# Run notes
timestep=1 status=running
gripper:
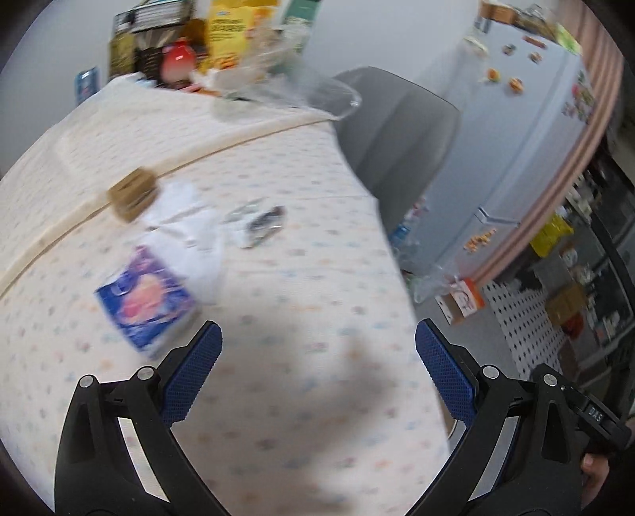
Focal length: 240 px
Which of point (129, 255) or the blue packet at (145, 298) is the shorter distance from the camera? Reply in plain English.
Between the blue packet at (145, 298) and point (129, 255), the nearer to the camera turns out to be the blue packet at (145, 298).
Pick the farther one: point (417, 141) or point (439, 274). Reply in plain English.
Given point (417, 141) and point (439, 274), the farther one from the lens is point (439, 274).
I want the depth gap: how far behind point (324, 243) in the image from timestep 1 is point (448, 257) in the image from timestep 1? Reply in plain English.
How much farther point (448, 257) in the image from timestep 1 is than point (324, 243) in the image from timestep 1 from the camera: 0.78 metres.
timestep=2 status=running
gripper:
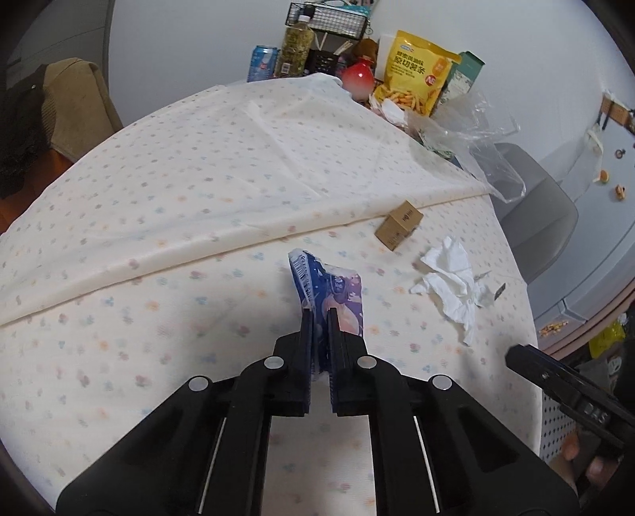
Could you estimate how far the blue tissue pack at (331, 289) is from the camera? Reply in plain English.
Looking through the camera, the blue tissue pack at (331, 289) is about 0.14 metres away.
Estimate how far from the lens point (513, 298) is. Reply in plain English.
In this image, the depth of point (513, 298) is roughly 0.26 metres.
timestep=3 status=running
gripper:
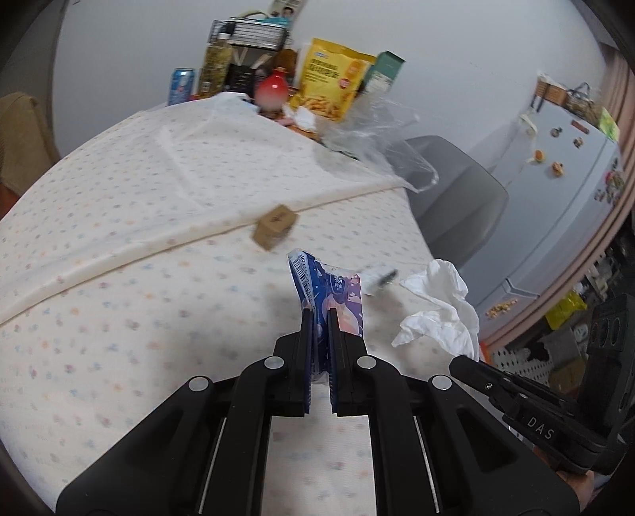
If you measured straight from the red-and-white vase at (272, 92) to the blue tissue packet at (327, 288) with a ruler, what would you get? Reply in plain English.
The distance separating the red-and-white vase at (272, 92) and the blue tissue packet at (327, 288) is roughly 0.68 metres.
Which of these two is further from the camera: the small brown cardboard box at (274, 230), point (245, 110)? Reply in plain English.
Measured from the camera, the farther of the small brown cardboard box at (274, 230) and point (245, 110) is point (245, 110).
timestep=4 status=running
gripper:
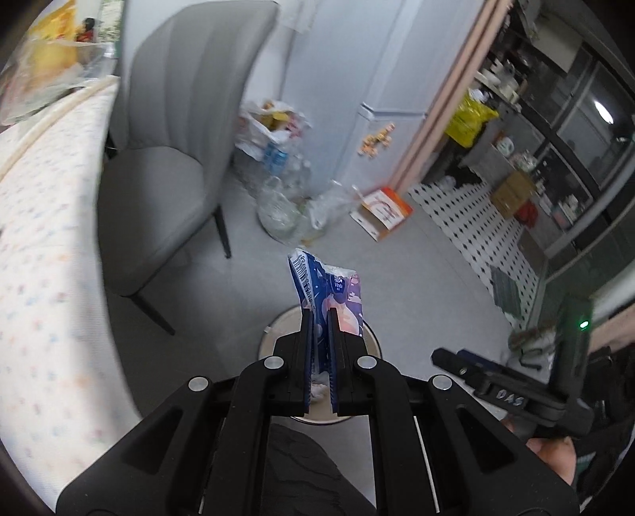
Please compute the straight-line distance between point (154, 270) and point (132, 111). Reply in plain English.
Between point (154, 270) and point (132, 111), the distance is 0.51 metres.
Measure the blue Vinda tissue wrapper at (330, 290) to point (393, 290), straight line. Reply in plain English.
As the crow flies, the blue Vinda tissue wrapper at (330, 290) to point (393, 290) is 0.99 metres.
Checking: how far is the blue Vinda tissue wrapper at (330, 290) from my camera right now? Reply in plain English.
The depth of the blue Vinda tissue wrapper at (330, 290) is 0.13 metres.
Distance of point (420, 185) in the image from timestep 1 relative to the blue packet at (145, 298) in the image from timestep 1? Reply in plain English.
Measured point to point, the blue packet at (145, 298) in the image from timestep 1 and point (420, 185) in the image from timestep 1 are 0.56 metres apart.
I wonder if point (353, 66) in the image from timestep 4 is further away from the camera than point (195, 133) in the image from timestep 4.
yep
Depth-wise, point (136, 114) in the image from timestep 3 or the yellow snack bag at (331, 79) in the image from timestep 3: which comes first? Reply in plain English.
Of the yellow snack bag at (331, 79) in the image from timestep 3 and point (136, 114) in the image from timestep 3, the one nearer the lens is point (136, 114) in the image from timestep 3.
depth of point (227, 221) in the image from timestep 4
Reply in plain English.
Point (227, 221) in the image from timestep 4 appears at a camera distance of 1.03 metres.
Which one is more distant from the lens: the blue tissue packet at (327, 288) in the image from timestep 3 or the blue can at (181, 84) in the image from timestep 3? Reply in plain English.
Out of the blue tissue packet at (327, 288) in the image from timestep 3 and the blue can at (181, 84) in the image from timestep 3, the one further from the camera is the blue can.
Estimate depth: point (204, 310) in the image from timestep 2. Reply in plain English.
In camera coordinates, point (204, 310) in the image from timestep 2 has a depth of 0.15 metres.
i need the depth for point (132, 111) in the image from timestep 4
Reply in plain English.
From where the picture was taken, point (132, 111) in the image from timestep 4 is about 0.48 metres away.
